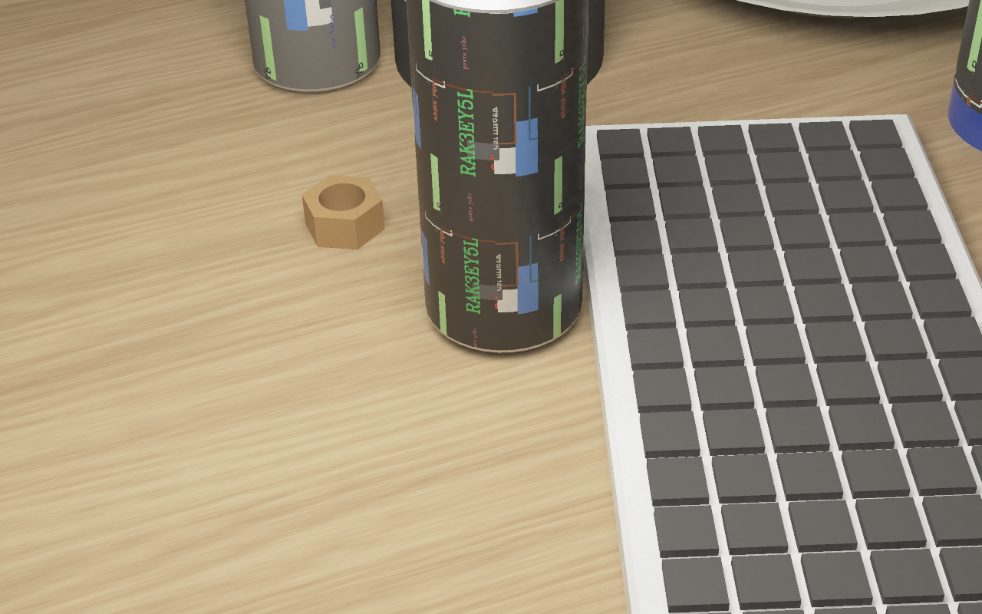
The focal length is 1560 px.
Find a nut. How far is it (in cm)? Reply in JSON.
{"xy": [343, 212], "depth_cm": 55.3}
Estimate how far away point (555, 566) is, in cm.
44.5
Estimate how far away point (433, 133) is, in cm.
46.4
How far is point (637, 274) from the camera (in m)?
0.517
